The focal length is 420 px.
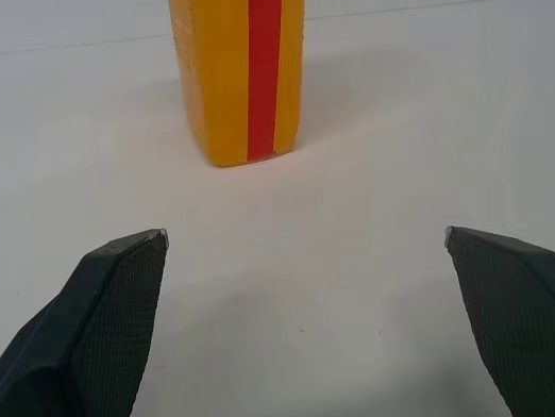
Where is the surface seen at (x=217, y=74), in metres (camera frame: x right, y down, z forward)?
(-0.021, -0.046, 0.145)

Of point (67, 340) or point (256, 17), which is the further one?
point (256, 17)

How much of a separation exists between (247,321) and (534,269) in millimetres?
73

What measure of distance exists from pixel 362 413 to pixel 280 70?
0.374ft

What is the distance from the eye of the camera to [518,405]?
0.247 feet

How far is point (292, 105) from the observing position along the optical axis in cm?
16.5

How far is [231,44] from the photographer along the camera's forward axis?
0.457ft

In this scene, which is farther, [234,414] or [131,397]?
[234,414]

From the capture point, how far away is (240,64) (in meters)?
0.145

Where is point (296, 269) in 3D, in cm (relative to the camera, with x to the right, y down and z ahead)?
(0.6, 1.9, 13.2)

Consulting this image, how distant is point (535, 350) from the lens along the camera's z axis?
7.1 cm

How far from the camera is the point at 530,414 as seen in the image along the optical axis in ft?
0.236

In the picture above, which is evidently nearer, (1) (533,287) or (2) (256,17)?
(1) (533,287)

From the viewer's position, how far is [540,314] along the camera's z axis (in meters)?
0.070

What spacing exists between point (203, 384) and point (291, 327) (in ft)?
0.095

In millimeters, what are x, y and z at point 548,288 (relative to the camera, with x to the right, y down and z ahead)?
(44, 13, 68)

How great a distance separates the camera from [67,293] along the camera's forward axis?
0.068 metres

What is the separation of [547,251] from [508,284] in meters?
0.010

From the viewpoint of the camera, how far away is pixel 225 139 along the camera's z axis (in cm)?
16.3

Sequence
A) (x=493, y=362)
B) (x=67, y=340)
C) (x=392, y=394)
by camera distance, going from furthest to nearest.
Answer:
(x=392, y=394)
(x=493, y=362)
(x=67, y=340)

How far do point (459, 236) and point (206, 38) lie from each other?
9.8 centimetres

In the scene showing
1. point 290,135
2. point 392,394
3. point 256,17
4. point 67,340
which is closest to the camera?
point 67,340
